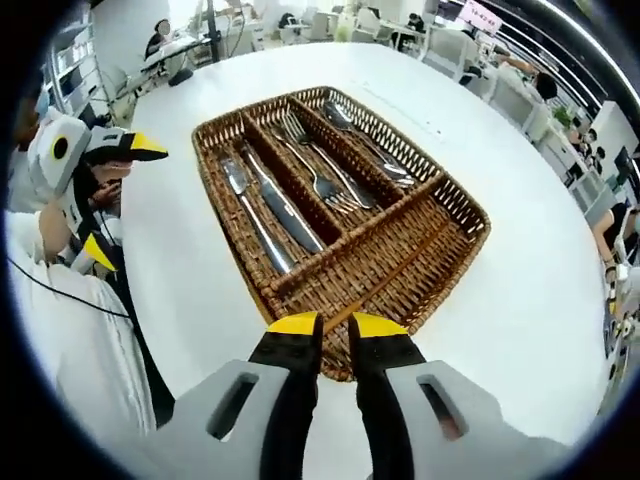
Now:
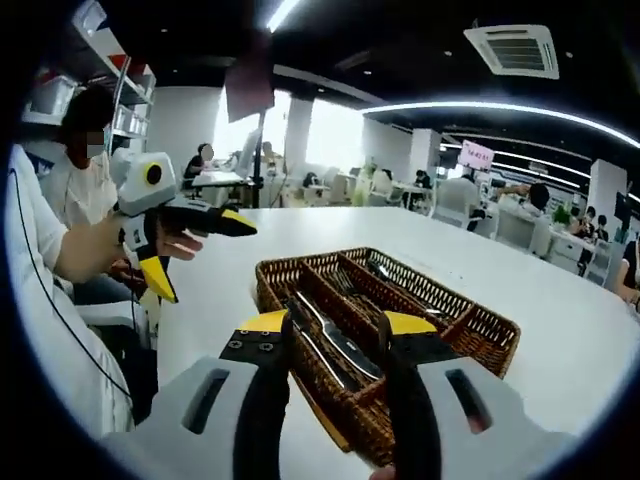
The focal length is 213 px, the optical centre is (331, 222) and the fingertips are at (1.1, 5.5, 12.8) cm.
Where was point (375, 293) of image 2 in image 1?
[327, 139]
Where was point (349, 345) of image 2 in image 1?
[287, 209]
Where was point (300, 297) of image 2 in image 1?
[244, 153]
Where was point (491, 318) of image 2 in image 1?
[461, 196]
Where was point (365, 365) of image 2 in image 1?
[302, 235]
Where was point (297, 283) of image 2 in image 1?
[243, 136]
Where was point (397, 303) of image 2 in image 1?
[350, 155]
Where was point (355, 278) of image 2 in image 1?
[307, 122]
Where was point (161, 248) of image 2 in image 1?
[102, 176]
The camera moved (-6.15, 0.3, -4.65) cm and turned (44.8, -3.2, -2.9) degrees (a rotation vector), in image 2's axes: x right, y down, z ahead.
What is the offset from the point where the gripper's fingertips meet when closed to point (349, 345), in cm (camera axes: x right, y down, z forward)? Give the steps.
Match in image 1: (287, 209)
Lens distortion: noticeable, but triangulation still works here
With the camera's turn undone = (287, 209) rotated by (-44.8, 3.2, 2.9) degrees = (284, 405)
Parallax in x = 284 - 349 = -65 px
Pixels from centre = 284 - 331 = -47 px
Depth = (focal length · move right - pixels from centre · move ahead) / parallax = (213 · (-6.15) - (-47) · (-4.65)) / (-65) = (-1309.95 - 218.55) / (-65) = -1528.5 / (-65) = 23.5 cm
Right of the camera ≈ 2.3 cm
Down from the camera ≈ 15.5 cm
Offset = (right, down, depth) - fingertips = (2.3, 15.5, 23.5) - (1.1, 5.5, 12.8) = (1.2, 10.0, 10.7) cm
Is that point where the fingertips would close? no
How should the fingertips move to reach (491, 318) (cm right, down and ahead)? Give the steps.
Match in image 1: (461, 196)
Lens distortion: too large to triangulate
Depth ≈ 22.4 cm
Right of the camera ≈ 23.7 cm
Down from the camera ≈ 14.3 cm
Offset = (right, down, depth) - fingertips = (23.7, 14.3, 22.4) - (1.1, 5.5, 12.8) = (22.6, 8.8, 9.6) cm
Is that point where the fingertips would close? no
